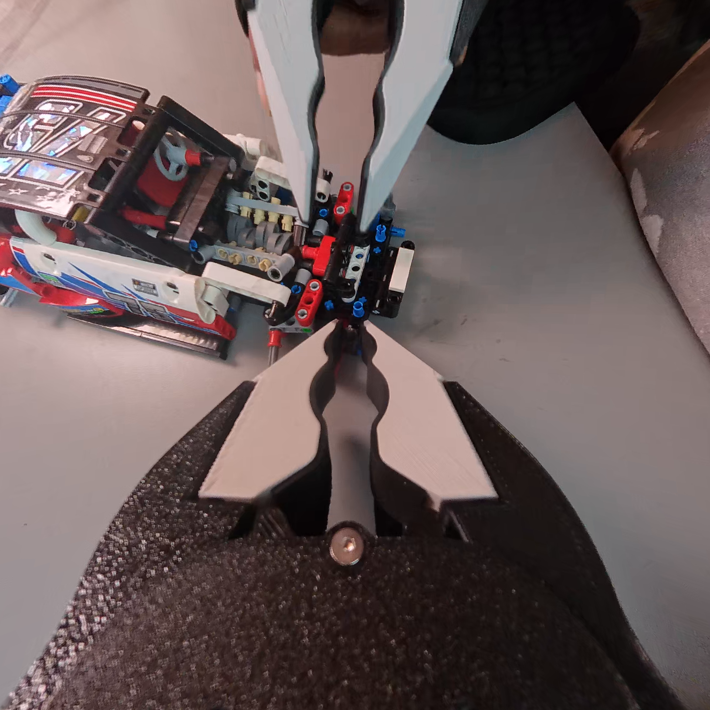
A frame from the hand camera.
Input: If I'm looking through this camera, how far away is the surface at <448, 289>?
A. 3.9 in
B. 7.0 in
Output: B. 7.0 in
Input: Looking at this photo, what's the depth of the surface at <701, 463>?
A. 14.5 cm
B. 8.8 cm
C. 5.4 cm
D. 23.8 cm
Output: A. 14.5 cm
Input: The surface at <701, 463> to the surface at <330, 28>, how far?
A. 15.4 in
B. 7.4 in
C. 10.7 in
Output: C. 10.7 in
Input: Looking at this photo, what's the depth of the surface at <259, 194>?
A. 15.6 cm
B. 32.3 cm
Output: A. 15.6 cm
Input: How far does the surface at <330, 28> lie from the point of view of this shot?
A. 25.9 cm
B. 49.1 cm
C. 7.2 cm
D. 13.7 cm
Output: D. 13.7 cm
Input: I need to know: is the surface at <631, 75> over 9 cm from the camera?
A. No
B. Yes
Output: B. Yes
